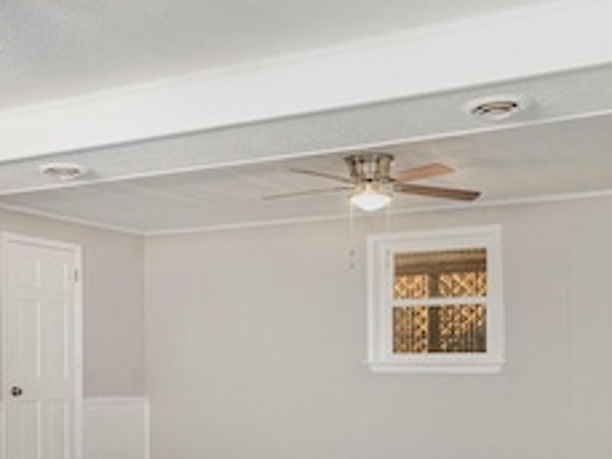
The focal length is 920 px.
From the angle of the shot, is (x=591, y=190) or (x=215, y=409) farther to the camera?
(x=215, y=409)

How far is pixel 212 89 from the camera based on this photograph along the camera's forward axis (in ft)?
12.6

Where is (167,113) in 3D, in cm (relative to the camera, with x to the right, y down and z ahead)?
(-59, -47, 391)

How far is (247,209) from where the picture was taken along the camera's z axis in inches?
280

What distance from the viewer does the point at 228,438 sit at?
761 centimetres

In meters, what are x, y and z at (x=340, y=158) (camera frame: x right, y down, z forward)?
(0.19, -0.39, 5.45)

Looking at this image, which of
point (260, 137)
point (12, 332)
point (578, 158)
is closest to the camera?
point (260, 137)

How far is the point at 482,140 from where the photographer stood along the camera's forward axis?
4.98 meters

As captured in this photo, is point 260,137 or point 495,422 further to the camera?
point 495,422

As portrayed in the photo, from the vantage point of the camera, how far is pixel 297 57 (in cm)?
364

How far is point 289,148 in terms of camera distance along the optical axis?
416cm

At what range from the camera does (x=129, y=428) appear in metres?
7.70

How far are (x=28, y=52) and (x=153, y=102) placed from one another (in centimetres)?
60

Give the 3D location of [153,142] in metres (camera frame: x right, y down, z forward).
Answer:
(-0.67, -0.37, 4.05)

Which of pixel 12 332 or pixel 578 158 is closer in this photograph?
pixel 578 158

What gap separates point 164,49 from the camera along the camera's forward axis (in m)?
3.55

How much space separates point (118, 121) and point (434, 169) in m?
1.76

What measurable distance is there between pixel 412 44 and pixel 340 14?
0.32m

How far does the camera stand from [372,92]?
351 centimetres

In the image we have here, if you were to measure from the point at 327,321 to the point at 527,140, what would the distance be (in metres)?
2.81

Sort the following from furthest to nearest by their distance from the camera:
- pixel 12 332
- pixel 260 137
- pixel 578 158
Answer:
1. pixel 12 332
2. pixel 578 158
3. pixel 260 137

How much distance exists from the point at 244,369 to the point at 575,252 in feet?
9.16

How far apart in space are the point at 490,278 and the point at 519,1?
3.83 metres
